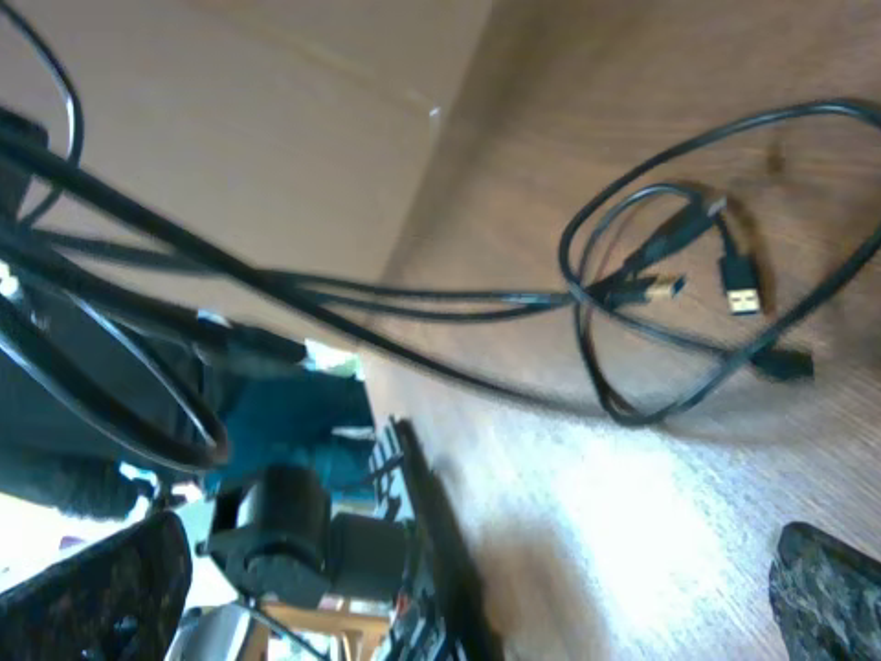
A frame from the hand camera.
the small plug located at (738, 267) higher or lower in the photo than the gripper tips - higher
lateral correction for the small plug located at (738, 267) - right
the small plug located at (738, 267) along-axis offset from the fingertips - 8.0 inches
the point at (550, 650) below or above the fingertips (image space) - below
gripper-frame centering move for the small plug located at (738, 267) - 4.8 inches right / 0.8 inches down
